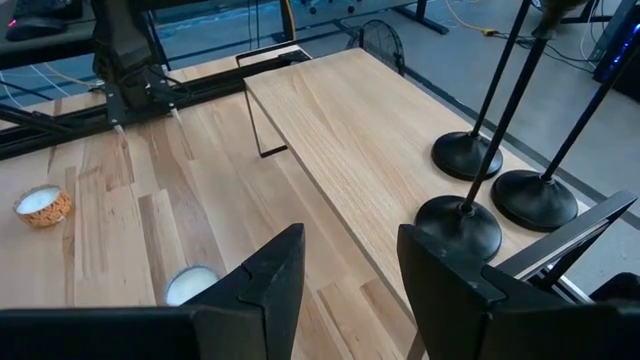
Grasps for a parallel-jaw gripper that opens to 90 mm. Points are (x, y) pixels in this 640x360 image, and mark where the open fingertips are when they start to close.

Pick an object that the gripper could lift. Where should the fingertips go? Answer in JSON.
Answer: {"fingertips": [[18, 229], [77, 193]]}

